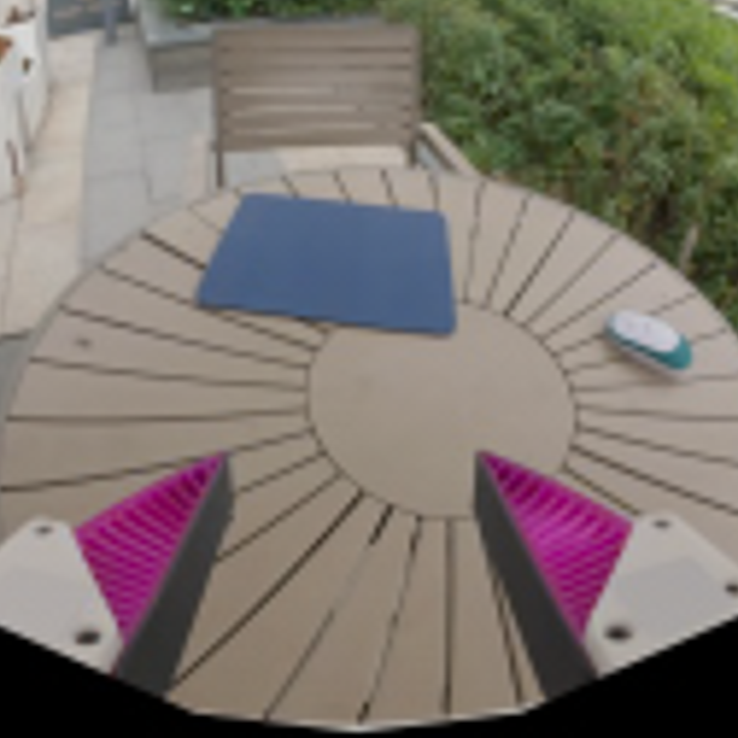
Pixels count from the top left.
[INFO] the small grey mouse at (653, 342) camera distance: 465 mm
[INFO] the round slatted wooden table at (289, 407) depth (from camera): 415 mm
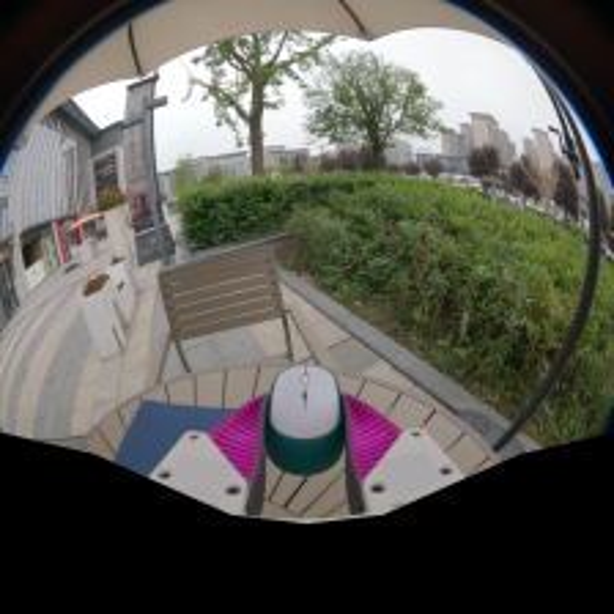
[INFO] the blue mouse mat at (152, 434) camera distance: 308 mm
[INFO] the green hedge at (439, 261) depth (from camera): 1439 mm
